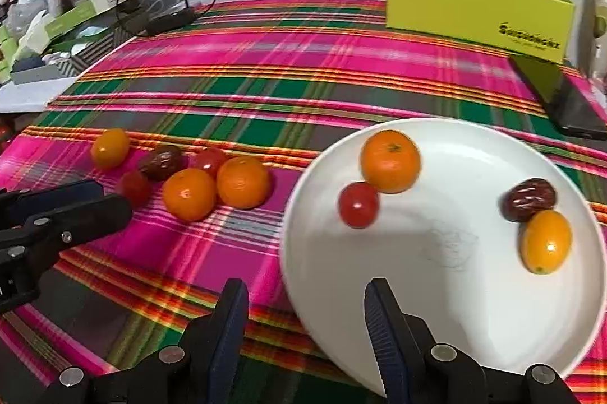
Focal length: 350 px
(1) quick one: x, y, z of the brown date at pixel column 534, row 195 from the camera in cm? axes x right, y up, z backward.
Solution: (14.3, 0.3, -17.9)
